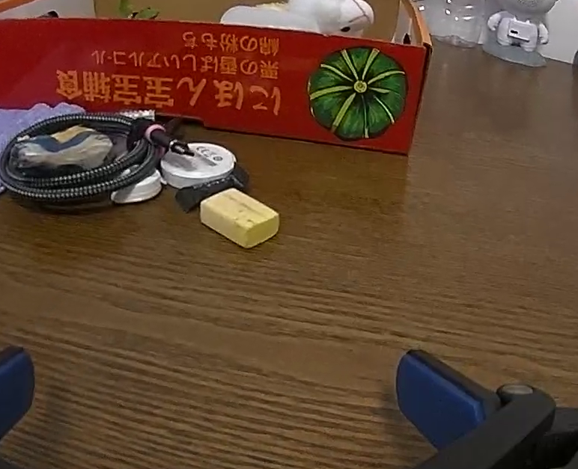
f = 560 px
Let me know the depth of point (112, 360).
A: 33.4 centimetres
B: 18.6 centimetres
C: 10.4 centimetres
B: 18.6 centimetres

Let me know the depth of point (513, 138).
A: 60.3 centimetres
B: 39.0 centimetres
B: 39.0 centimetres

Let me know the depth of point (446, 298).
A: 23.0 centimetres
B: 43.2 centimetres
A: 23.0 centimetres

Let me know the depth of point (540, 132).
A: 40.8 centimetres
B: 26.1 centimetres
A: 40.8 centimetres

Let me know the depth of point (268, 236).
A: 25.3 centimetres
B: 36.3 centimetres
A: 25.3 centimetres

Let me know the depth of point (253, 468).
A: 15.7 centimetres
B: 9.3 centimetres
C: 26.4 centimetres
A: 15.7 centimetres

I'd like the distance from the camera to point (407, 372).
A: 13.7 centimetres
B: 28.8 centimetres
A: 13.7 centimetres

